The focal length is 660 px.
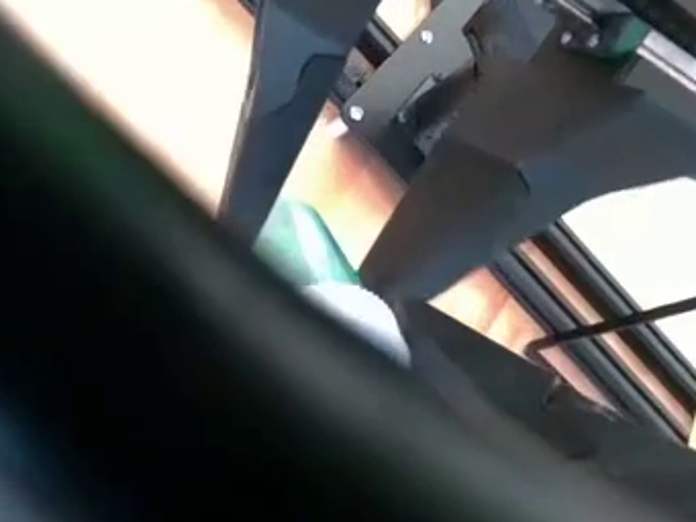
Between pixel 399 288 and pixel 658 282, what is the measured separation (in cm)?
51.2

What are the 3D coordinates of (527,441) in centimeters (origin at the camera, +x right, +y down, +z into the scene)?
(1.7, 1.8, 6.9)

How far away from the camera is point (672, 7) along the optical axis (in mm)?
115

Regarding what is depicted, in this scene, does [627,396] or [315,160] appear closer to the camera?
[315,160]

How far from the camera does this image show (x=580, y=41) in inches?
5.05

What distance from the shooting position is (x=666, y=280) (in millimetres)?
591

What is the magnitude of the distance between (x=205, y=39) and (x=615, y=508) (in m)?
0.407

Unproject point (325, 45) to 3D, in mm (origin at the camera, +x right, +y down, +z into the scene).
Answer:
(-4, -36, 109)

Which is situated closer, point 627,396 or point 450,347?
point 450,347

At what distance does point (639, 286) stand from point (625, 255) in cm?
2.7

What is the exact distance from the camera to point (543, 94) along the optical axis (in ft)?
0.426

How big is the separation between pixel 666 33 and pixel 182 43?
33.8cm

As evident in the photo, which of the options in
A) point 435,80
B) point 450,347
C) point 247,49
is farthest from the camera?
point 435,80

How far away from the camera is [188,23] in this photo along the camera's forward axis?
40.8 centimetres

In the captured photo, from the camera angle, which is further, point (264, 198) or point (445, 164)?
point (445, 164)

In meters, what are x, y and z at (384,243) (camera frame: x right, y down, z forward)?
(0.007, -0.004, 0.145)

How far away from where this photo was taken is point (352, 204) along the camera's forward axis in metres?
0.440

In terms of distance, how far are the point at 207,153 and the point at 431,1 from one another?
26.1 cm

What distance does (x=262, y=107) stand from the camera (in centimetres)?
11.3

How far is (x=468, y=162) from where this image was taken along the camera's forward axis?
137 millimetres

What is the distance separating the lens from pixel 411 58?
1.548ft

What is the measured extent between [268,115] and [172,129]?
0.942ft

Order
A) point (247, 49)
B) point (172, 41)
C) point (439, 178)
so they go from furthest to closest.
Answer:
1. point (247, 49)
2. point (172, 41)
3. point (439, 178)
